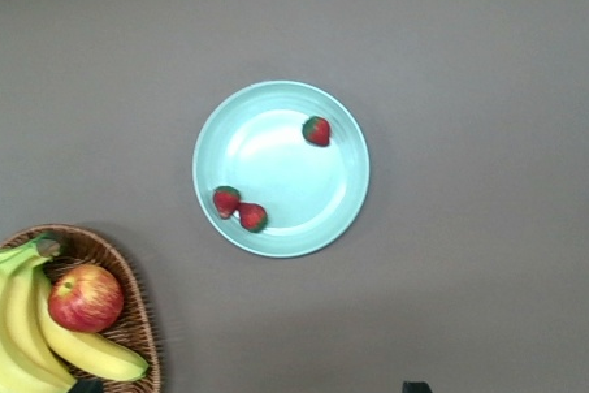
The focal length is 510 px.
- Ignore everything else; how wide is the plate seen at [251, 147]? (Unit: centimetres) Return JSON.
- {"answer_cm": 19.8}
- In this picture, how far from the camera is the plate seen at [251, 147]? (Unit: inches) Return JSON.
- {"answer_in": 23.1}
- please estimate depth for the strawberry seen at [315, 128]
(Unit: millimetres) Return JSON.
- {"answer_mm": 556}
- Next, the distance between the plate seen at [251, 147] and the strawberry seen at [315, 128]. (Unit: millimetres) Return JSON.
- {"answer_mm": 81}
